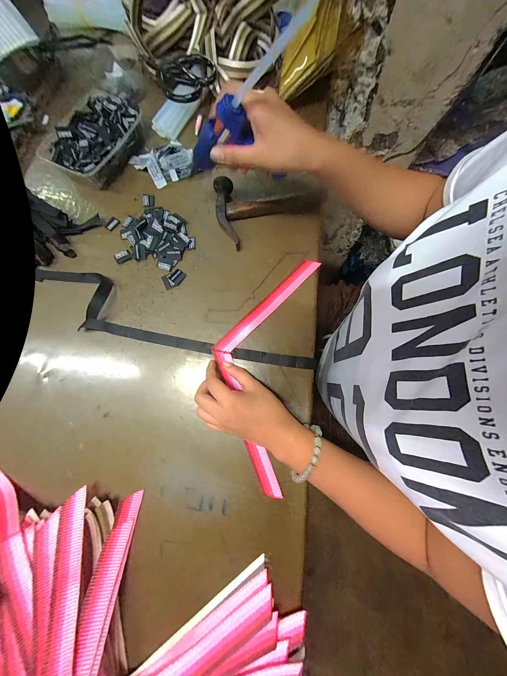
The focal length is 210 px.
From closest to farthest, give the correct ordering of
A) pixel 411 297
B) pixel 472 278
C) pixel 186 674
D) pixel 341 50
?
pixel 472 278, pixel 411 297, pixel 186 674, pixel 341 50

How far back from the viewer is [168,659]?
233 mm

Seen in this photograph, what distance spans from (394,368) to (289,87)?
20.96 inches

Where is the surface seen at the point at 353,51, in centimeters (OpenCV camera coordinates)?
(16.5, -47.4, 35.5)

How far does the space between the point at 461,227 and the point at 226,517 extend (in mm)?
389

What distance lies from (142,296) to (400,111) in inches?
22.18

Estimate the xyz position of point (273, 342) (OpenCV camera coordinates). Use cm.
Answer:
(3.0, 0.7, 32.2)

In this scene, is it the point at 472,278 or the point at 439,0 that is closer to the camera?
the point at 472,278

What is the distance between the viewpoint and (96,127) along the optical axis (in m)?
0.387

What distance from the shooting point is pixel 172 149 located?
387 mm

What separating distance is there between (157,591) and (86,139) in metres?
0.684

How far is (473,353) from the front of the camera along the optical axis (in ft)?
0.455

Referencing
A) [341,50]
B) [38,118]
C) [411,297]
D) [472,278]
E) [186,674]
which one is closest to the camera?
[472,278]

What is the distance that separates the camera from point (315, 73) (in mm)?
369

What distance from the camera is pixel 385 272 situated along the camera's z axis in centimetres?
21.9

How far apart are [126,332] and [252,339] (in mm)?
192

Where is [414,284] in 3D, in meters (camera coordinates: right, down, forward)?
(0.142, -0.047, 0.188)

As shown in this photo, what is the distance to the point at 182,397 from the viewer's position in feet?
0.996

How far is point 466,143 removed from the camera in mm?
547

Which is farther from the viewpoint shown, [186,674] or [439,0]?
[439,0]

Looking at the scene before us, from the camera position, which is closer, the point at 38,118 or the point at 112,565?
the point at 112,565

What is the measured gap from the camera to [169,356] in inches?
12.55

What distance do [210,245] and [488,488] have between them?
0.401 m
